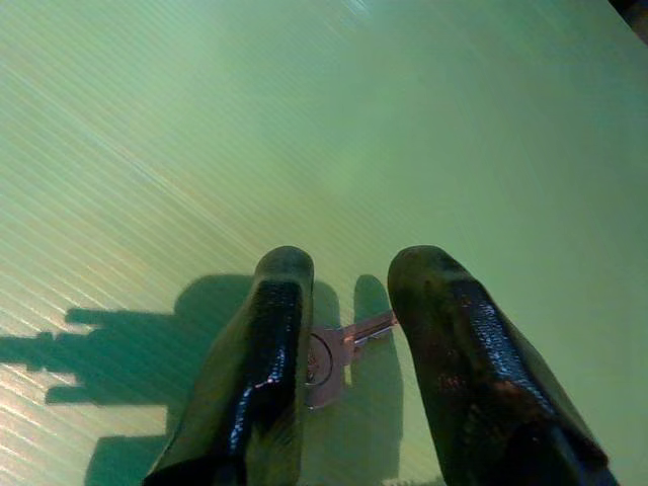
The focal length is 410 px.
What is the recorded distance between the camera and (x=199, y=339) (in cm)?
10.8

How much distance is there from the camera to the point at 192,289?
0.111 meters

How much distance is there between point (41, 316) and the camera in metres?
0.095

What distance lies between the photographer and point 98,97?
117 millimetres

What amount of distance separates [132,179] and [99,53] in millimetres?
43

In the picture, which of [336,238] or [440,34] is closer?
[336,238]

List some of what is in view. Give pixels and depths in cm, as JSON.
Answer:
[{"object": "small silver key", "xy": [339, 348], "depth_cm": 11.9}]

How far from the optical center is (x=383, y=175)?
160 millimetres

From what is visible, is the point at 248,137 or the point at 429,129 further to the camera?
the point at 429,129

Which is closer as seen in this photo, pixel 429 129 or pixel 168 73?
pixel 168 73

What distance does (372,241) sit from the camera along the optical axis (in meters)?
0.144

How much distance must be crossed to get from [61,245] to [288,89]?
0.305 feet

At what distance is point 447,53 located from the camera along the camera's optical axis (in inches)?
8.68

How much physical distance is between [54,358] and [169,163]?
0.059m

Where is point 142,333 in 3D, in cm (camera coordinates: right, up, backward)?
(-4.5, -2.3, -10.2)

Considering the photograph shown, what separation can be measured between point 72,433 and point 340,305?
74 millimetres

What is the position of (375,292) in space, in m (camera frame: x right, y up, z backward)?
(0.016, -0.017, -0.136)

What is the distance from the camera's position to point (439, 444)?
76mm
